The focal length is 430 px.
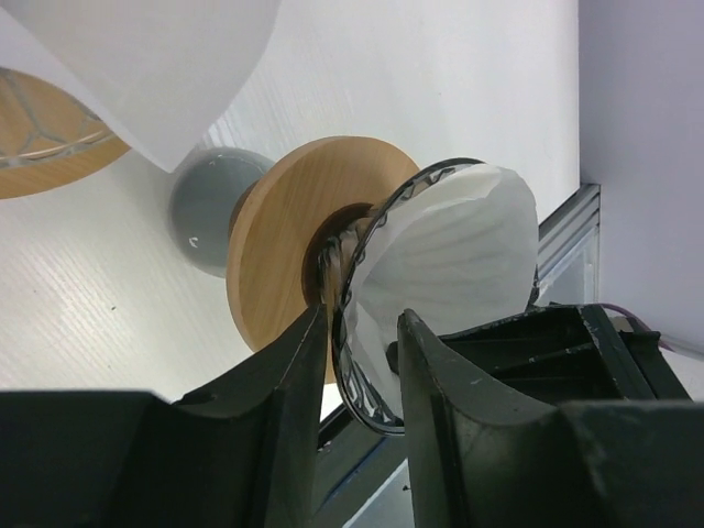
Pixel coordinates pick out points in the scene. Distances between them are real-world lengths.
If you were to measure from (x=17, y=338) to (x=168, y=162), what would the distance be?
0.241 meters

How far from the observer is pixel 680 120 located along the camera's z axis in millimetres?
571

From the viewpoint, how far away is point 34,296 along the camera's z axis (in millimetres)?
241

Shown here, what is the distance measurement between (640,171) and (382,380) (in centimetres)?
65.9

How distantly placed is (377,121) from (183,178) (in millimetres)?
175

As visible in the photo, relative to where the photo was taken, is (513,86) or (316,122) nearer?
(316,122)

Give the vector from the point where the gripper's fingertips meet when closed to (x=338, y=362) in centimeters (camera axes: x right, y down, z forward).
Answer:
(-0.8, 1.6, 0.4)

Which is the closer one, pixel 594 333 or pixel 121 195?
pixel 594 333

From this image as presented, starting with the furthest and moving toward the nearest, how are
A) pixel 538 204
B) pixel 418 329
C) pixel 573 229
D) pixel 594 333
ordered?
pixel 573 229
pixel 538 204
pixel 594 333
pixel 418 329

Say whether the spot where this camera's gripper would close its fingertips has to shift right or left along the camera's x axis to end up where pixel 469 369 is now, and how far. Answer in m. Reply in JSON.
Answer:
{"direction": "right", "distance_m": 0.023}

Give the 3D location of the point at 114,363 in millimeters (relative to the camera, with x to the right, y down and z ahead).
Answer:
(-159, 65, 279)

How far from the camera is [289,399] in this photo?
0.282 ft

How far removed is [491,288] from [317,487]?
336 mm

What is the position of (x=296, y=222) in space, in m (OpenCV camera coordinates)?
(-0.025, -0.017, 0.177)

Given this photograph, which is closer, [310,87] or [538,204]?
[310,87]

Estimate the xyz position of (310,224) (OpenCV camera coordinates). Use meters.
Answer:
(-0.020, -0.017, 0.181)

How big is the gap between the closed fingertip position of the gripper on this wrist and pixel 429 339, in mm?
41

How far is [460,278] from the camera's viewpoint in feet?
0.607

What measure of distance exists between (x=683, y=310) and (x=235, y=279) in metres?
0.801

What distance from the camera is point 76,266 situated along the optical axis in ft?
0.824

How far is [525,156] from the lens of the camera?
1.781 ft

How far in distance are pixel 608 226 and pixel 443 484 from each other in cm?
78.3

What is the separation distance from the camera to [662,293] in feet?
2.352

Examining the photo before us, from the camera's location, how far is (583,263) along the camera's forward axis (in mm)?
745

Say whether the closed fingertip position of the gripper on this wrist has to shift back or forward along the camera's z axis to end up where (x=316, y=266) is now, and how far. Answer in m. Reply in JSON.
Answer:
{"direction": "forward", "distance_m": 0.039}

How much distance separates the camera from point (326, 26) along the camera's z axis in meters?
0.318

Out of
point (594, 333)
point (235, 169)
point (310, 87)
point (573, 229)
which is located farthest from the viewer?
point (573, 229)
